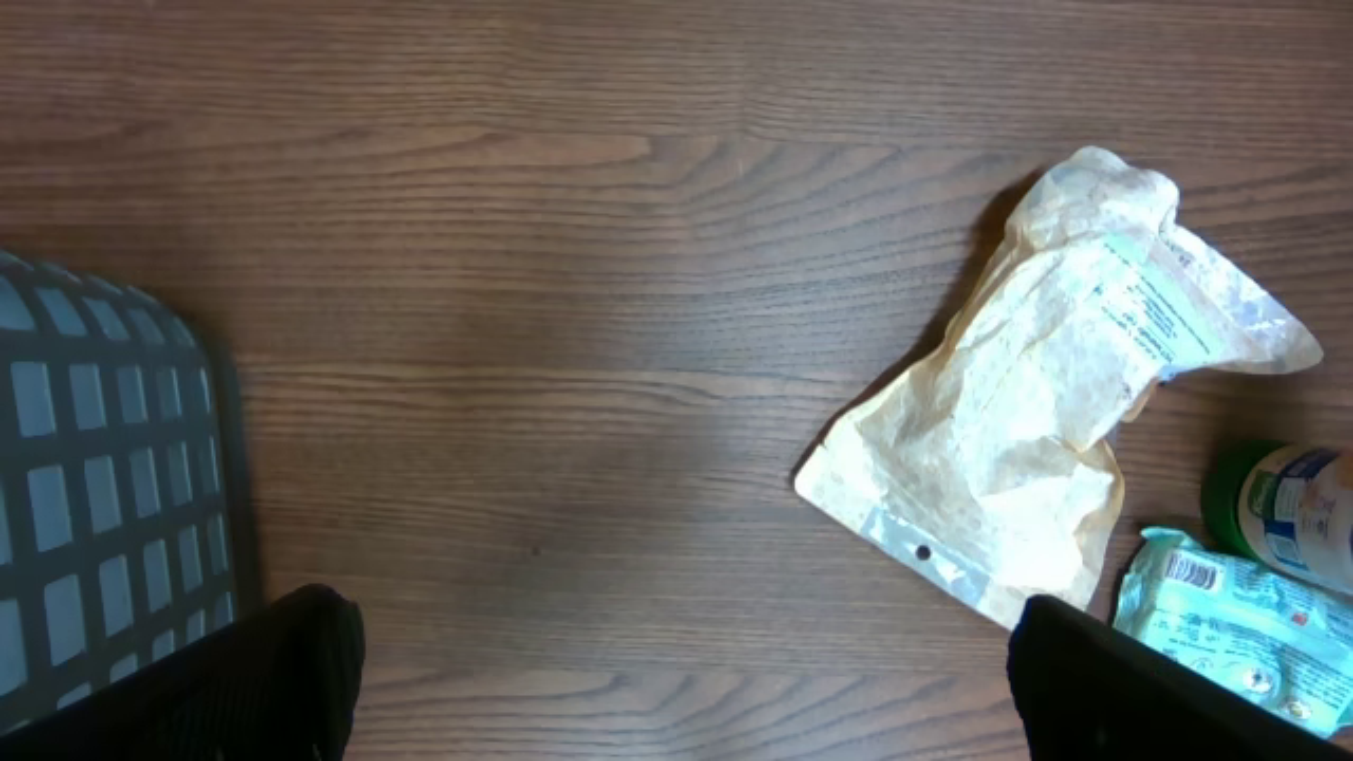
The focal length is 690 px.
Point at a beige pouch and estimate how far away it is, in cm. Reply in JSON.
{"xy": [965, 468], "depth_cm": 33.1}
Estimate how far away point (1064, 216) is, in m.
0.32
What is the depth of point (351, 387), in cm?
36.0
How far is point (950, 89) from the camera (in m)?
0.36
